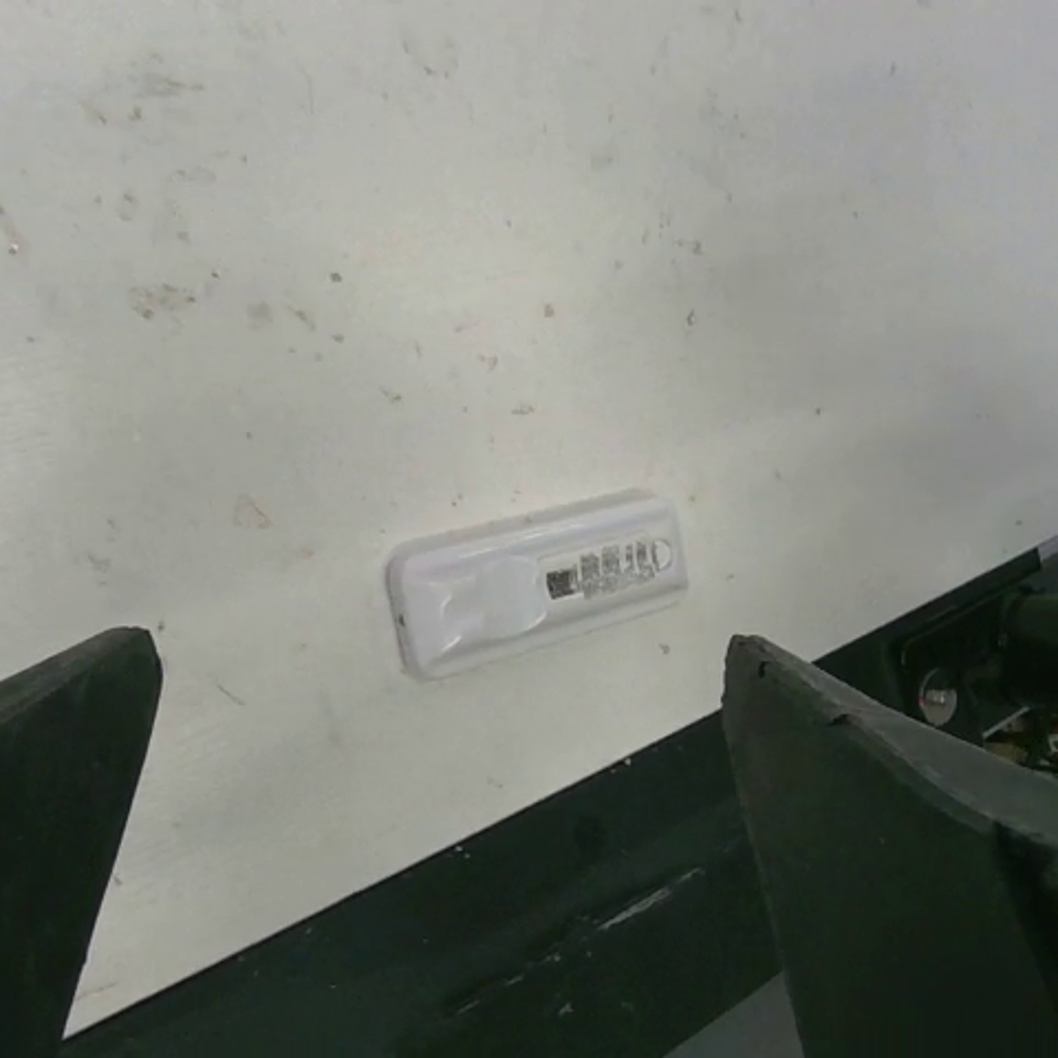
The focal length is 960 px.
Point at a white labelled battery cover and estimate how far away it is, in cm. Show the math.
Location: (505, 585)
Edges: (522, 517), (553, 641)
Span in pixels = √((553 - 522)² + (641 - 517)²) = 128 px
Real span ≈ 5.1 cm
Distance = focal length × real span / span in pixels = 960 × 5.1 / 128 = 38.2 cm
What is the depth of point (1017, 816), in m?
0.077
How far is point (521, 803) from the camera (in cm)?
38.9
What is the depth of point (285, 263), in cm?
34.7
